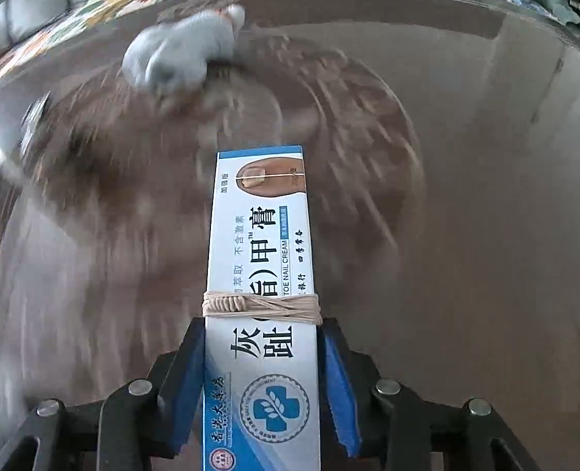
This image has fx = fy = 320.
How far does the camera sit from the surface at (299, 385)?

Close to 9.5cm.

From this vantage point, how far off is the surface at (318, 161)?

I'd estimate 17.6cm.

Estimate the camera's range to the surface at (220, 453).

8.1cm, roughly.

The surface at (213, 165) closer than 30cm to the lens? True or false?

True.

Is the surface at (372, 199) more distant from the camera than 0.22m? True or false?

False.

